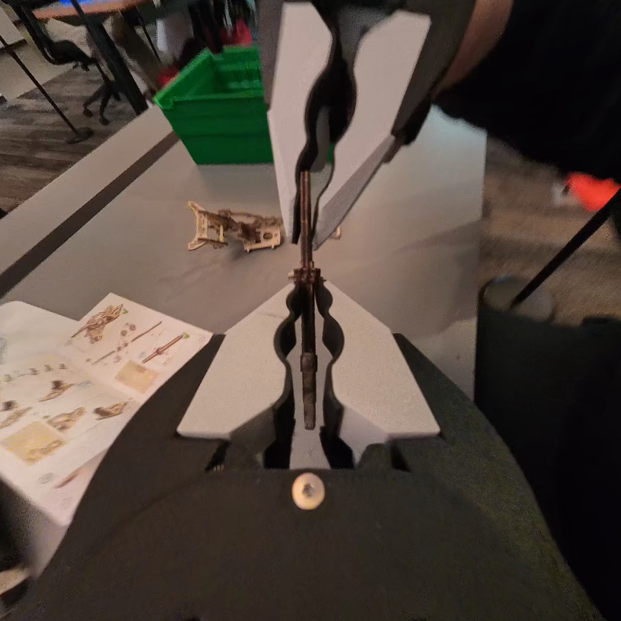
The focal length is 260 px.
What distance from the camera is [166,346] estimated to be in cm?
27.7

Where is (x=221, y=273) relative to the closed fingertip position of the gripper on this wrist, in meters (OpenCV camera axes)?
(-0.112, -0.031, 0.176)

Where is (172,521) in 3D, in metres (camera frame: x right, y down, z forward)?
(-0.024, 0.037, 0.045)

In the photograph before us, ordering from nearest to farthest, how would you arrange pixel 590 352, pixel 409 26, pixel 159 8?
pixel 409 26 < pixel 590 352 < pixel 159 8

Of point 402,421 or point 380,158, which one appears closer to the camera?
point 402,421

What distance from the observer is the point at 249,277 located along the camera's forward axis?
31.8cm

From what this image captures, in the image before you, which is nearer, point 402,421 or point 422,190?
point 402,421

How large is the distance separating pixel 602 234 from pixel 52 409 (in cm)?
180.4

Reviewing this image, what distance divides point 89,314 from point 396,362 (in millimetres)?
369

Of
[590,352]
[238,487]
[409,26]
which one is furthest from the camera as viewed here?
[590,352]

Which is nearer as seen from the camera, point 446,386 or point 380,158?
point 446,386

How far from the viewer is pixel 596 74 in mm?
163

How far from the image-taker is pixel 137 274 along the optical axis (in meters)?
0.34

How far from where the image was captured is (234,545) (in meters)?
0.04

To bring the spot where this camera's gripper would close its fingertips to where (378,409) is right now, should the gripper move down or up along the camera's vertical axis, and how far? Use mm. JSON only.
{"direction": "down", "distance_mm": 41}

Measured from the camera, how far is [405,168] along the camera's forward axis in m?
0.40

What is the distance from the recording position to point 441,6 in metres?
0.10

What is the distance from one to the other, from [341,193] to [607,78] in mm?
196

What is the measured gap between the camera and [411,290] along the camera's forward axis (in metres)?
0.28

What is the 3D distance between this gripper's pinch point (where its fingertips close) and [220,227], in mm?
214

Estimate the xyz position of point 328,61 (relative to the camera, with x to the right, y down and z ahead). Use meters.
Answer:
(0.008, -0.111, 0.116)

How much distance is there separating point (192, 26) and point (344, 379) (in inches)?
138.85

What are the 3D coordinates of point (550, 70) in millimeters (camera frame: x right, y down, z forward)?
(152, -152, 164)

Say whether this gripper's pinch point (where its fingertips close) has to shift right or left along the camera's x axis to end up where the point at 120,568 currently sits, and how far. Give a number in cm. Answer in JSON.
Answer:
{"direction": "left", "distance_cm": 3.0}

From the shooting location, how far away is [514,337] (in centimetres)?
24.8

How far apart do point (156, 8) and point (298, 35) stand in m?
2.56

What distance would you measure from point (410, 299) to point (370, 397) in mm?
225
